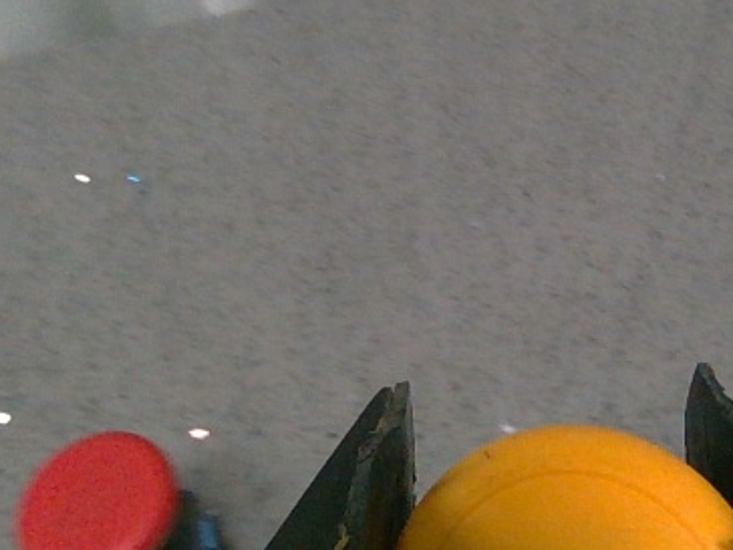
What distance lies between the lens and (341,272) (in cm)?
34.1

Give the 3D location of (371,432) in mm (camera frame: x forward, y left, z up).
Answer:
(86, -1, -16)

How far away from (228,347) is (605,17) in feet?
0.949

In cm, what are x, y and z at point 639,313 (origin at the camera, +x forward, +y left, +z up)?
(31.6, -11.0, -1.6)

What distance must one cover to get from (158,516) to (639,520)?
0.500 feet

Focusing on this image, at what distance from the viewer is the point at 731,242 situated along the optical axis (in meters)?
0.334

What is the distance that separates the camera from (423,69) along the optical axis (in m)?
0.427

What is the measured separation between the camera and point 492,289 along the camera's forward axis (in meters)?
0.330

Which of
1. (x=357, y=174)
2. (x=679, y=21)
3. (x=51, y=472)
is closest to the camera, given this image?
(x=51, y=472)

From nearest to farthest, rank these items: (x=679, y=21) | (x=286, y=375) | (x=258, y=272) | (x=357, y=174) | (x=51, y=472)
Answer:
(x=51, y=472)
(x=286, y=375)
(x=258, y=272)
(x=357, y=174)
(x=679, y=21)

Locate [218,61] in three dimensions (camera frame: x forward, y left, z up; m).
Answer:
(0.444, 0.080, 0.116)

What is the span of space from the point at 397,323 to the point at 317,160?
104mm

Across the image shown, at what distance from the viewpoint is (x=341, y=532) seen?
72mm

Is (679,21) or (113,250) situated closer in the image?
(113,250)

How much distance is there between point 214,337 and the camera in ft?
1.067

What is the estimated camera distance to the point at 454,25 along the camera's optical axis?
1.481 ft

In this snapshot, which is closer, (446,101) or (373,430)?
(373,430)

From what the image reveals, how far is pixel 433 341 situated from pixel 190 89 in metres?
0.205

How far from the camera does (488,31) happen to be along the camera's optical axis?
1.459ft

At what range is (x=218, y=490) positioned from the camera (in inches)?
11.20

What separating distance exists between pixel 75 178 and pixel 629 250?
0.256m

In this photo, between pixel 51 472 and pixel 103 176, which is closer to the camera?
pixel 51 472

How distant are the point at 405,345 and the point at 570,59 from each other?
0.204 meters
